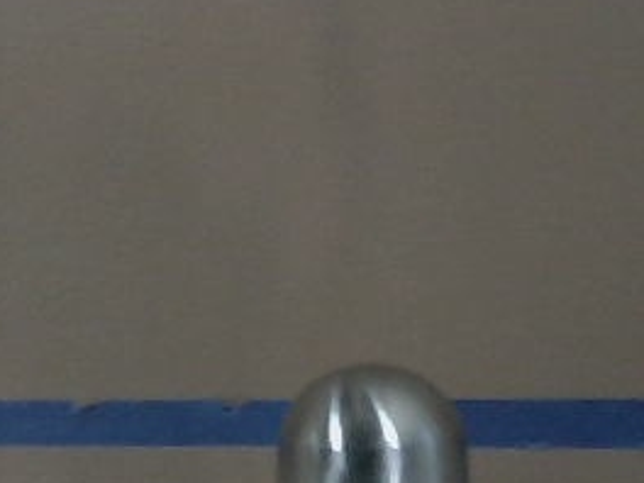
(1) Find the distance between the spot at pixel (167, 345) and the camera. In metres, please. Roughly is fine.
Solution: 0.23 metres
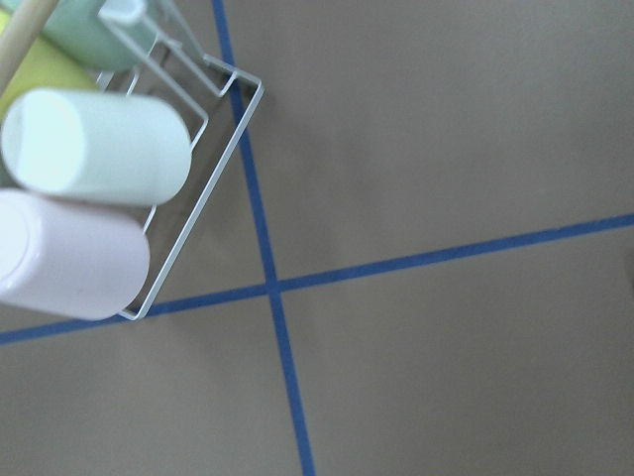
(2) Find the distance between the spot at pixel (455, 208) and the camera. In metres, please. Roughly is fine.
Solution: 0.37 metres
